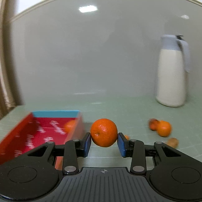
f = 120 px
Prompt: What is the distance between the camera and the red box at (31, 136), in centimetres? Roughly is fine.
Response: 29 centimeters

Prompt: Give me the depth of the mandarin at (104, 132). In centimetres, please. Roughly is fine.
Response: 13 centimeters

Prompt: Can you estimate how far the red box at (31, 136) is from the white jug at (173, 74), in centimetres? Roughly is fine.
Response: 50 centimeters

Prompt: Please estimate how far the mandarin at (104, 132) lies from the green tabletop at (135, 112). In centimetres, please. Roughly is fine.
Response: 27 centimeters

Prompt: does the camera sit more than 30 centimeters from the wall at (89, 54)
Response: yes

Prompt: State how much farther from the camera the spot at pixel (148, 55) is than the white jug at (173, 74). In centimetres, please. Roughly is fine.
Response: 11 centimeters

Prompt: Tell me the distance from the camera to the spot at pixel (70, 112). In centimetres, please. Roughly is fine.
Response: 30 centimeters

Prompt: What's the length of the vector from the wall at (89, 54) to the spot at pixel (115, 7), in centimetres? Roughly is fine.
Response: 25 centimeters

